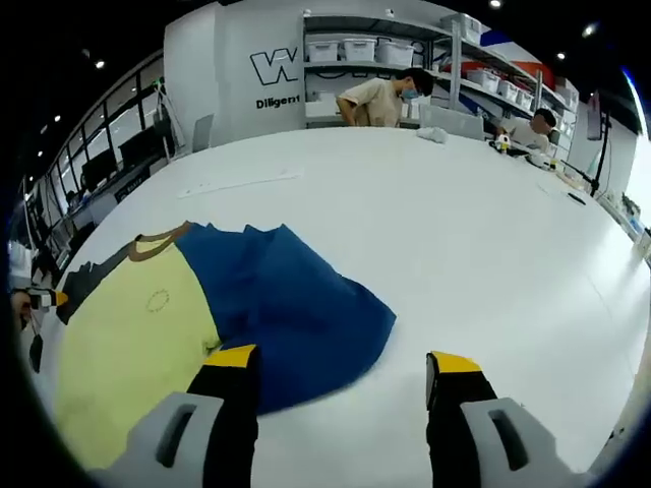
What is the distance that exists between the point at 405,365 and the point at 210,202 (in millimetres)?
380

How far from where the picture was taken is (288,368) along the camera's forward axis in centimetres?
12.0

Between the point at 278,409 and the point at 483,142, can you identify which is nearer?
the point at 278,409

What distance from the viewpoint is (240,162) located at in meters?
0.51

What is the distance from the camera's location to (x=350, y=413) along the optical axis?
105 mm

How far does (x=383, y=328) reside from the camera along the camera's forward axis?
0.452 ft

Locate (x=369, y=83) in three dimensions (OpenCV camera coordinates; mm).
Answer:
(200, -1061, 1013)

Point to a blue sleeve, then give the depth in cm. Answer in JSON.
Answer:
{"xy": [285, 295], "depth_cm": 15.3}

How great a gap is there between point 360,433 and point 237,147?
0.88m

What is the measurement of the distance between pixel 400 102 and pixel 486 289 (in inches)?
57.94

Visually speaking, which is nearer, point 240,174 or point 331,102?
point 240,174

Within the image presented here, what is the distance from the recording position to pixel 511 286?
0.550 ft

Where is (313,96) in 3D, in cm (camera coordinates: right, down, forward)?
(-23.8, -159.4, 172.0)

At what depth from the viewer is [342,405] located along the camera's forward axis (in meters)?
0.11

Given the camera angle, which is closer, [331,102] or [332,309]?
[332,309]

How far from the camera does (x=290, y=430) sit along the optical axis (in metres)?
0.10

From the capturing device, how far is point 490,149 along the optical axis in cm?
70.6

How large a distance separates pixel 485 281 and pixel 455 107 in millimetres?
2315
